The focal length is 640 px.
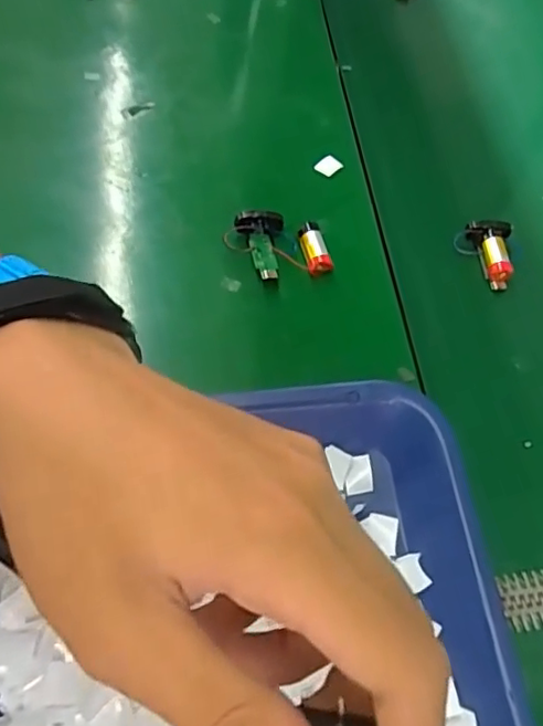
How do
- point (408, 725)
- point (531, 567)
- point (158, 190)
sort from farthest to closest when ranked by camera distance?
1. point (158, 190)
2. point (531, 567)
3. point (408, 725)

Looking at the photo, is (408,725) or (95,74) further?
(95,74)

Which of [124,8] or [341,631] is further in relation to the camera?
[124,8]

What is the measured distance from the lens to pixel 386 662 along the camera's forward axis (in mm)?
152

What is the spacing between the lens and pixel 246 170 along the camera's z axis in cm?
46.3

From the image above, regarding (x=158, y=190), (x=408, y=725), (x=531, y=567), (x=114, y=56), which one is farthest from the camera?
(x=114, y=56)

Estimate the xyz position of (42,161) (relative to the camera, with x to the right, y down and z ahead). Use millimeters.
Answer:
(-166, -147, 458)

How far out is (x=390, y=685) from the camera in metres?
0.15

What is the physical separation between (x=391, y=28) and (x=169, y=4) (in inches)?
8.64

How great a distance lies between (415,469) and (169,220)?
231 mm

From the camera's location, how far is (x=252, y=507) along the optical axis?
159 mm

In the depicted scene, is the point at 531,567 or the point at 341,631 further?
the point at 531,567

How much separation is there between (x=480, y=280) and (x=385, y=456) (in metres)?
0.15

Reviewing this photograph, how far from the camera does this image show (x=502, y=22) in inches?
23.64

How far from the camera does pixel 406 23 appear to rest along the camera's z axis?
59.4 cm

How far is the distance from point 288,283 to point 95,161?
16.6 centimetres

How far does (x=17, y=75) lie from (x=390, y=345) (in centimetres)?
35.8

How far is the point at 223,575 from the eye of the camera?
0.515 feet

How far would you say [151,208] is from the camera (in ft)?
1.46

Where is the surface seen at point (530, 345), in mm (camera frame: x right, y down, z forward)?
(177, -14, 433)

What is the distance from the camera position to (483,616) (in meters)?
0.33

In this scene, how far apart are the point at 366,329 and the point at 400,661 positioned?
0.35 m

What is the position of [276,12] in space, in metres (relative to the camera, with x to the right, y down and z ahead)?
(0.003, -0.332, 0.563)
